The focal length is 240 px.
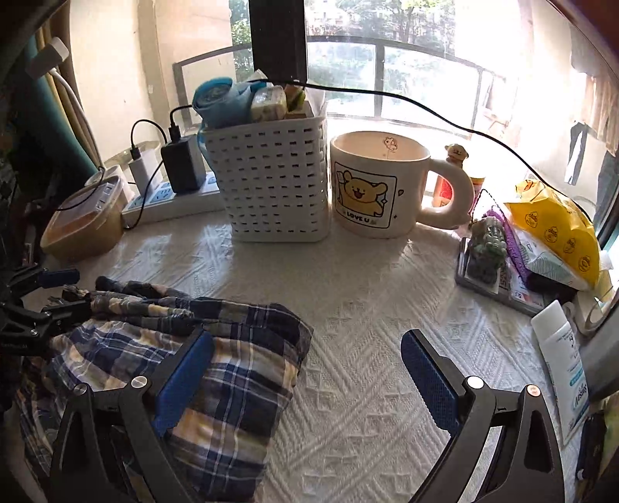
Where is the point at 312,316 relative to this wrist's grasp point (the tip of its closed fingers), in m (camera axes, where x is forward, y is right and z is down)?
(0.037, 0.002, 0.000)

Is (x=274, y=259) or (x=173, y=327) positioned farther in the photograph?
(x=274, y=259)

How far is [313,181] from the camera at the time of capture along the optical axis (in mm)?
175

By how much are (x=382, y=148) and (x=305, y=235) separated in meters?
0.133

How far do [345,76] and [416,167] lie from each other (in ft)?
5.252

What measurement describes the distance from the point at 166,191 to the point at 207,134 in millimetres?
169

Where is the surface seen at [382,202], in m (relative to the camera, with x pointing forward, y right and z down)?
(0.188, 0.063, -0.052)

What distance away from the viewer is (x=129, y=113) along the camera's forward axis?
106.1 centimetres

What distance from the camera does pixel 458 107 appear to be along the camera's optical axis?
3.913ft

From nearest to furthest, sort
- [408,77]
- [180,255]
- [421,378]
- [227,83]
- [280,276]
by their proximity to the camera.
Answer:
1. [421,378]
2. [227,83]
3. [280,276]
4. [180,255]
5. [408,77]

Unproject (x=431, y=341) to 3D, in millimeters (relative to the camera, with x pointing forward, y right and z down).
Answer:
(144, 86, 53)

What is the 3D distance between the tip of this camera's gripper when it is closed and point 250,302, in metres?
0.066

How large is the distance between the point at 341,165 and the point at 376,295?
11.0cm

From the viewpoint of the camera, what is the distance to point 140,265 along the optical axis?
0.702 ft

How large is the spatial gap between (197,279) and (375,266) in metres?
0.156

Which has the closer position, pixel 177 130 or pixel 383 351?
pixel 383 351

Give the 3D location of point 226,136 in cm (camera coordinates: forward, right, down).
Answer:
(14.9, -5.9, -9.4)

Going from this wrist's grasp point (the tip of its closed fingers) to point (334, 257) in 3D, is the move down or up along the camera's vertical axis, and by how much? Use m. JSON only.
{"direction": "up", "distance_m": 0.043}

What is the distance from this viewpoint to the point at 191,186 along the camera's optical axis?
256 millimetres

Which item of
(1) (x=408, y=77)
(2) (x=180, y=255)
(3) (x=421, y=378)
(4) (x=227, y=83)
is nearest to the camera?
(3) (x=421, y=378)

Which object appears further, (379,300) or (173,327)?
(379,300)

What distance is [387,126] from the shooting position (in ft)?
4.664

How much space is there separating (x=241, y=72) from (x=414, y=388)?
1932 mm

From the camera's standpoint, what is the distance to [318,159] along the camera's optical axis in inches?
6.46

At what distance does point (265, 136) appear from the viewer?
0.487 feet

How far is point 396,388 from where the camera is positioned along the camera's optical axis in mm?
126

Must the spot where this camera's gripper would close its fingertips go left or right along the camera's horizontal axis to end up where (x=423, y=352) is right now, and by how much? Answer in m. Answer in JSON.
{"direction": "right", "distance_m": 0.047}
